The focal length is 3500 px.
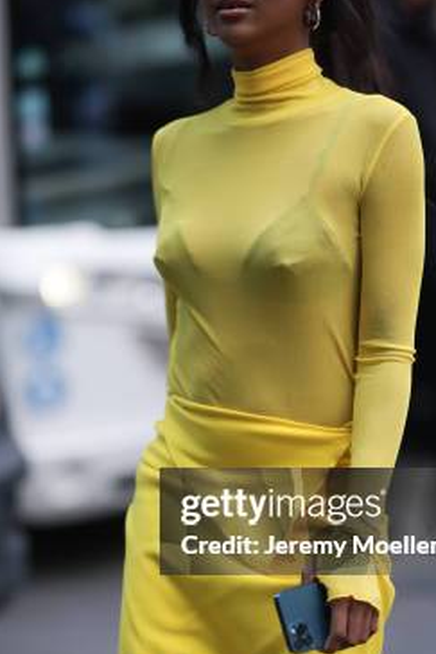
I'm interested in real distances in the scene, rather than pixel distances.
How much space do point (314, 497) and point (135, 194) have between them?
669 centimetres

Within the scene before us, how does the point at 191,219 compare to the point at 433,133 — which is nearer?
the point at 191,219

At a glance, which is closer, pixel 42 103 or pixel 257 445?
pixel 257 445

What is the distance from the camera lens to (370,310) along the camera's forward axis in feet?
16.7

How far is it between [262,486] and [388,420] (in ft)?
0.78

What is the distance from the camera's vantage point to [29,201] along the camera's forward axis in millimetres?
11393

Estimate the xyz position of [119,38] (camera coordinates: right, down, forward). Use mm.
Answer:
(-335, -980, 11889)

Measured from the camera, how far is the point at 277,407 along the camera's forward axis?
5162 mm

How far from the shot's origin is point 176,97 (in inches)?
478

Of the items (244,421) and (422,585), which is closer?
(244,421)

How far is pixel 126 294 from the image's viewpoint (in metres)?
11.1

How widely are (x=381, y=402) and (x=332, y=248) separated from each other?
0.23m

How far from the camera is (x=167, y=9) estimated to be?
39.4 ft

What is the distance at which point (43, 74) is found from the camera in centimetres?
1160

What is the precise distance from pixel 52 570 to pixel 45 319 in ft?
3.45

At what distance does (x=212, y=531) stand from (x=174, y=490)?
91 mm

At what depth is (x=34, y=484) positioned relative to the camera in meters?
10.9

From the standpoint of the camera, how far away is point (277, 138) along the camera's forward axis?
519 cm

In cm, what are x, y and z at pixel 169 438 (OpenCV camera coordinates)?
(-7, 17, 534)

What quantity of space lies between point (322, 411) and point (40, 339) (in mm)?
5829

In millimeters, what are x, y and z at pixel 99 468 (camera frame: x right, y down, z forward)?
(-372, 446, 11019)
